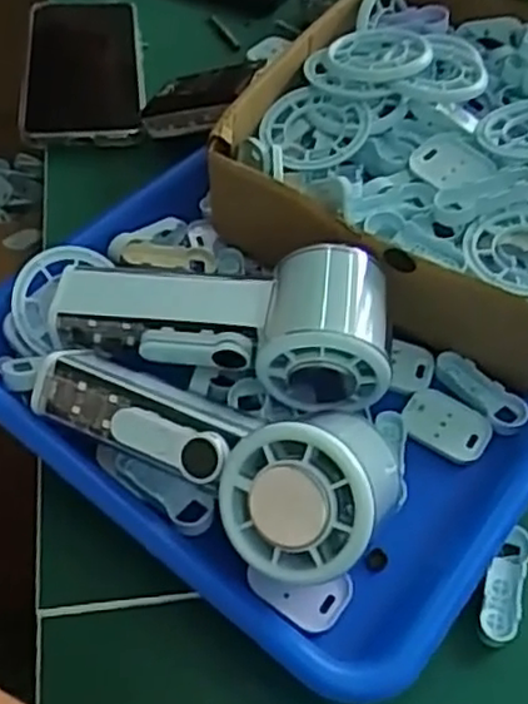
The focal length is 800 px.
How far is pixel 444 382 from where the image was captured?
39.2 centimetres

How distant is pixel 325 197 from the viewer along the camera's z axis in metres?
0.377

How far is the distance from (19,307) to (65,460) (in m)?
0.089

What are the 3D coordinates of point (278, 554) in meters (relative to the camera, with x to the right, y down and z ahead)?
(0.005, 0.073, 0.294)

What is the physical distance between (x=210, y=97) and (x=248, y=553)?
0.940 feet

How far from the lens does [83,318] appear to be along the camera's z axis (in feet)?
1.196

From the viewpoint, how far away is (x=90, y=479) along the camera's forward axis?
0.329 m

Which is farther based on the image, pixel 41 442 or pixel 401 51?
pixel 401 51

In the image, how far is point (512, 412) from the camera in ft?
1.262

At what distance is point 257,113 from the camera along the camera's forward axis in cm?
41.4

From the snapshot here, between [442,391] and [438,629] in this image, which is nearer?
[438,629]

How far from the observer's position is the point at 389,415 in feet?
1.232

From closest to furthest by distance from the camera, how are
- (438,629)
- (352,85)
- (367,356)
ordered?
(438,629) → (367,356) → (352,85)

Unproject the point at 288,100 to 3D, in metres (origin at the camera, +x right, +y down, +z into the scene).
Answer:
(0.013, -0.133, 0.421)

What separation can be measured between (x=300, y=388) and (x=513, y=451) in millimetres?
99

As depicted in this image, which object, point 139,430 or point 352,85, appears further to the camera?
point 352,85

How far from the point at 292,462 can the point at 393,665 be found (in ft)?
0.257

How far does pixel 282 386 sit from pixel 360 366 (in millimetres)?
39

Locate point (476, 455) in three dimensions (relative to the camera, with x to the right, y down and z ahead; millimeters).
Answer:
(97, 47, 373)

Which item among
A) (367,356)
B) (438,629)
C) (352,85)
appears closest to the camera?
(438,629)

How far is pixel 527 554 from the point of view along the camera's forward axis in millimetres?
342

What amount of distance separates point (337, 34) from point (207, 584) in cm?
30.0

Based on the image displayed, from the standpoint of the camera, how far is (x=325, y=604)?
325mm
